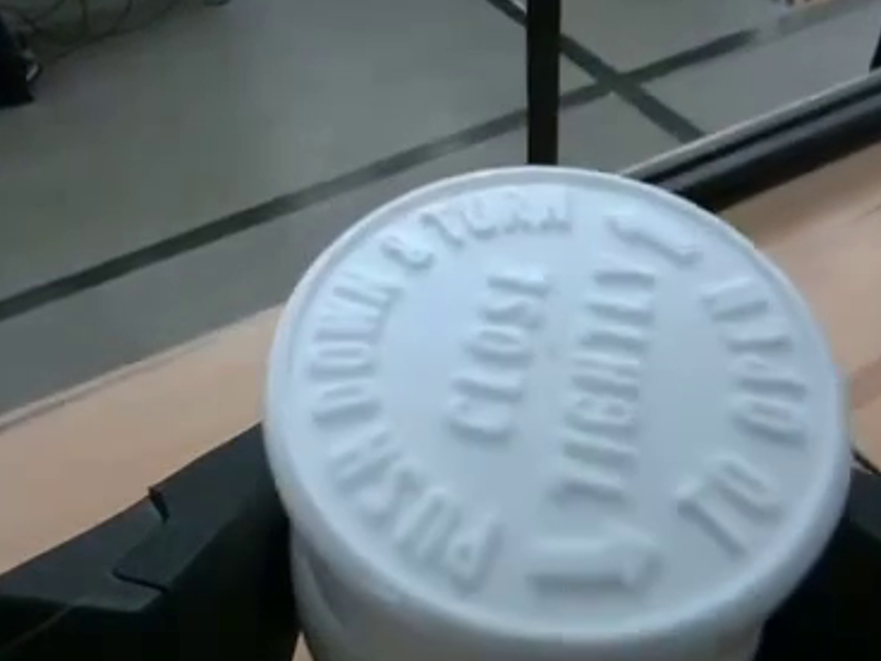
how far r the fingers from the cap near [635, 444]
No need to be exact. 48 millimetres
